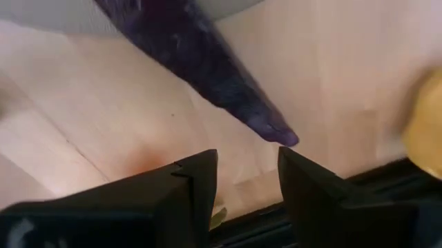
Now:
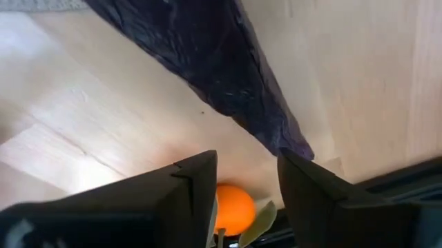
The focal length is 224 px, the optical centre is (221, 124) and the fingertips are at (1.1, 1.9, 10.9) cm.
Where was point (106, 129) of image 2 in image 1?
[92, 122]
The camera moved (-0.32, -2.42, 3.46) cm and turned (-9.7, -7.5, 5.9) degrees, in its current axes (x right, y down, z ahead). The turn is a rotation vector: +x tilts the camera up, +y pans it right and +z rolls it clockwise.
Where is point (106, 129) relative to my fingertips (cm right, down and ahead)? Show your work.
Match in image 1: (92, 122)
Lens distortion: small
Without the rotation = (92, 122) rotated by (9.7, 7.5, -5.9) degrees = (126, 96)
Parallax in y = 96 - 129 = -33 px
Pixels from centre = 96 - 124 = -28 px
Depth = (focal length × move down - pixels from centre × move ahead) / parallax = (224 × (-2.42) - (-28) × 3.46) / (-33) = (-542.08 - (-96.88)) / (-33) = -445.2 / (-33) = 13.5 cm
Right of the camera = (x - centre x) × depth / focal length = (106 - 221) × 13.5 / 224 = -6.9 cm
Down from the camera = (y - centre y) × depth / focal length = (129 - 124) × 13.5 / 224 = 0.3 cm
Offset = (right, down, depth) - fingertips = (-6.9, 0.3, 13.5) - (1.1, 1.9, 10.9) = (-8.0, -1.6, 2.6) cm
Between the fingers? no
